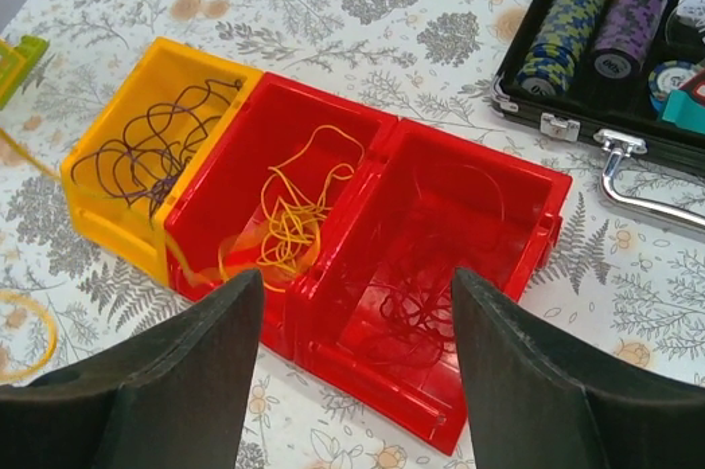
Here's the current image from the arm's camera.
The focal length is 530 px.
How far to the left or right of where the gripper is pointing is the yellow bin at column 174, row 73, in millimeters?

left by 165

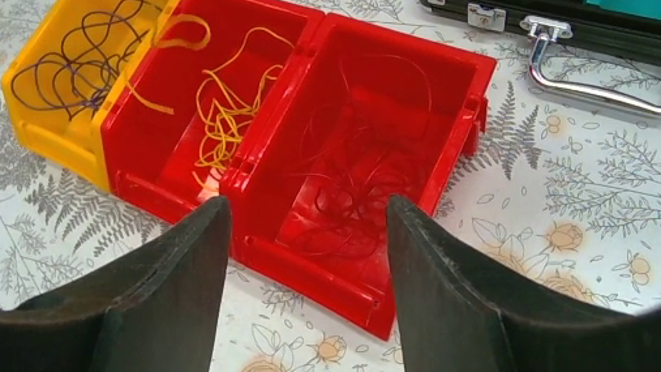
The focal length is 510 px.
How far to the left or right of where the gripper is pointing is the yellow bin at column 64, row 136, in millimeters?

left by 224

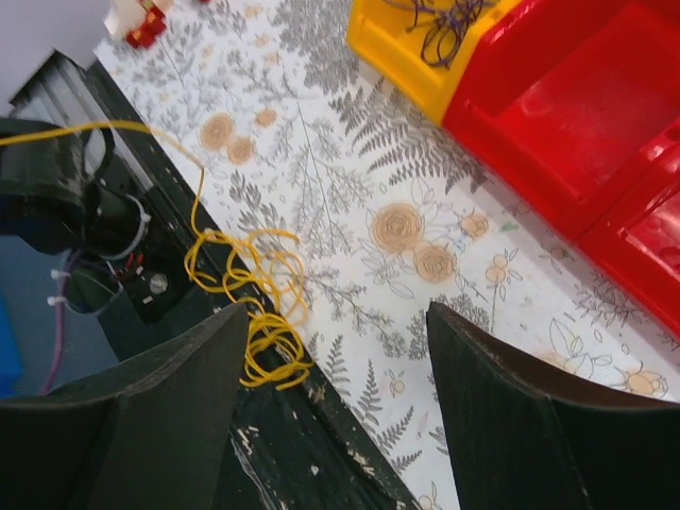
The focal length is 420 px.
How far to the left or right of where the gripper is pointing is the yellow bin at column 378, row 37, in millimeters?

right by 30

